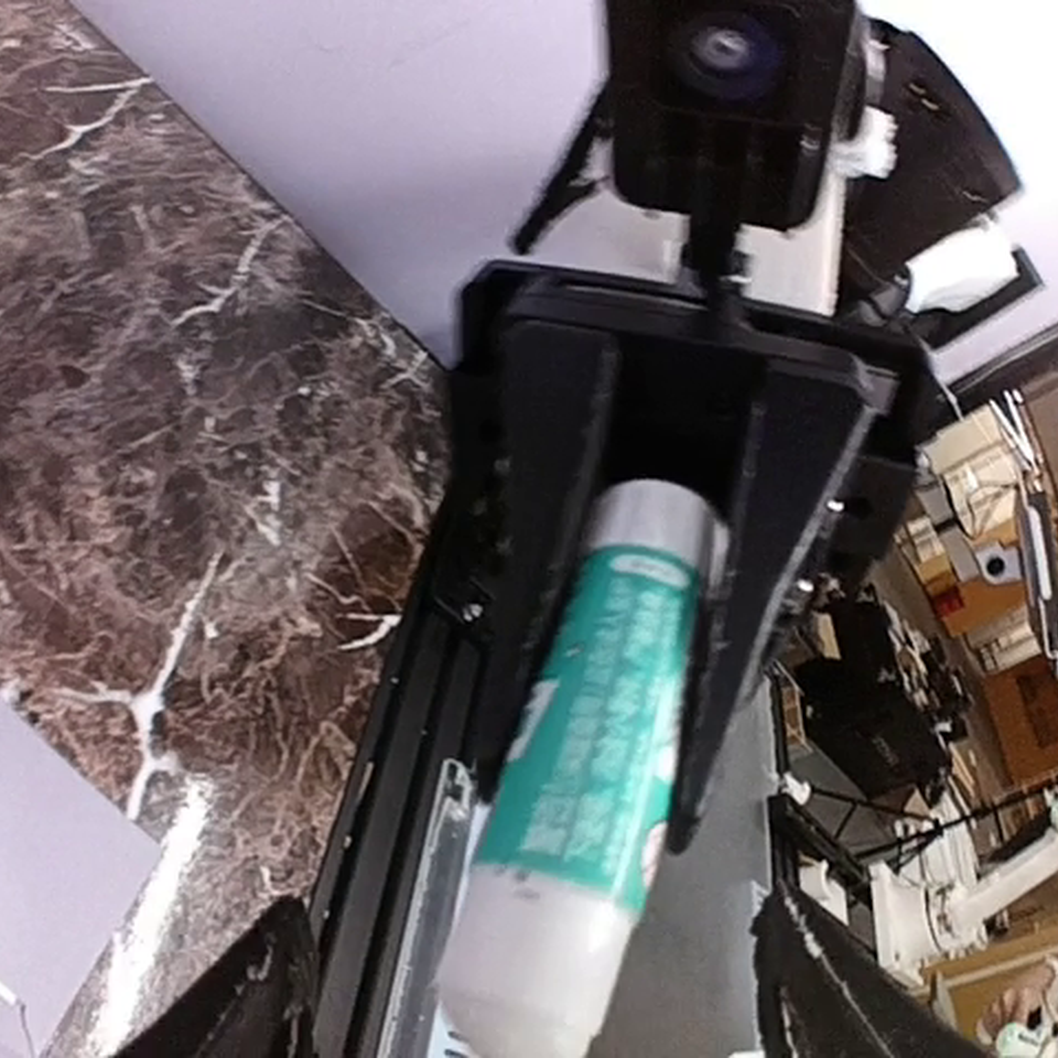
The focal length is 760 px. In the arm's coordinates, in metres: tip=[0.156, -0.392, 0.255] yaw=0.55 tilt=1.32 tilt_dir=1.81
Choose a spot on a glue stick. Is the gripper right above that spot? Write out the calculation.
Glue stick: at (563, 871)
Going straight down, the gripper lands at: (43, 973)
Offset right in the image ≈ -0.014 m (as if seen from straight overhead; perspective puts the point's pixel right of the landing spot)
Offset up in the image ≈ 0.003 m
Image right, in the arm's axes = (cos(yaw), sin(yaw)) = (cos(0.55), sin(0.55)) = (0.853, 0.523)
Image up, in the arm's axes = (-sin(yaw), cos(yaw)) = (-0.523, 0.853)
Move = offset right × image right + offset up × image up = -0.014 × (0.853, 0.523) + 0.003 × (-0.523, 0.853) = (-0.014, -0.005) m
New position = tip + move = (0.156, -0.392) + (-0.014, -0.005) = (0.142, -0.397) m
Distance to move = √((-0.014)² + (-0.005)²) = 0.015 m
Lined up (within 0.02 m)? 0.015 < 0.02, so yes
